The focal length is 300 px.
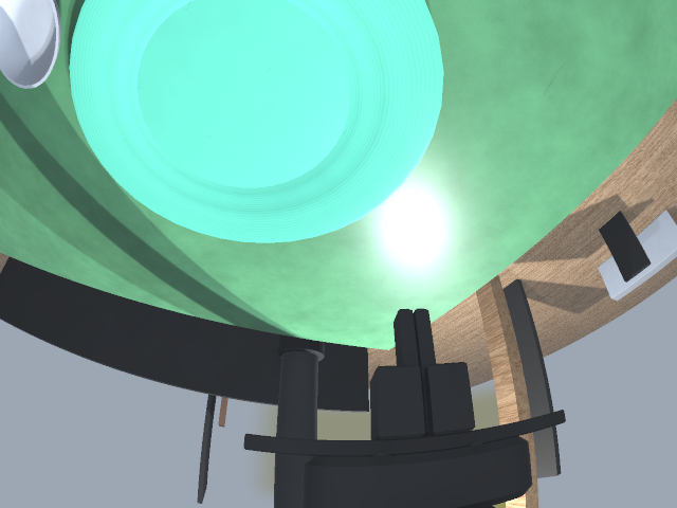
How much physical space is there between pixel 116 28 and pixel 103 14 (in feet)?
0.049

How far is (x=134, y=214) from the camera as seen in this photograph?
0.262 metres

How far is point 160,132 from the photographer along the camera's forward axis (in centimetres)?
18.6

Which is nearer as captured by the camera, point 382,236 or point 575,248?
point 382,236

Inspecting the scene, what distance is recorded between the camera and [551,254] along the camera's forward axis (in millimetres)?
1628

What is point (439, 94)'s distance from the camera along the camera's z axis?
0.155 metres

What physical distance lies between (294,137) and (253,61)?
6.2 cm

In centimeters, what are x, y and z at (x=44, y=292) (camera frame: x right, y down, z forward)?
(-66.0, 8.7, 43.3)

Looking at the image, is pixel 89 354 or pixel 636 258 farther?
pixel 636 258

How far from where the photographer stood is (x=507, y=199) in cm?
24.1

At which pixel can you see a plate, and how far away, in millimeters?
(258, 107), 177 millimeters

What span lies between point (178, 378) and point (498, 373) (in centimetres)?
139.4

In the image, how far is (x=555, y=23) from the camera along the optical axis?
0.113m

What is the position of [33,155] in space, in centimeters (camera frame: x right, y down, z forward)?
(-32.1, -10.4, 18.2)

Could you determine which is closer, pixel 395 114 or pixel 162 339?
pixel 395 114

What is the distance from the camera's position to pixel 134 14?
0.107 m

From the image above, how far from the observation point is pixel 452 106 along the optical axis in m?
0.176

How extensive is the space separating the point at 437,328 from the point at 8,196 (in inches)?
109.13
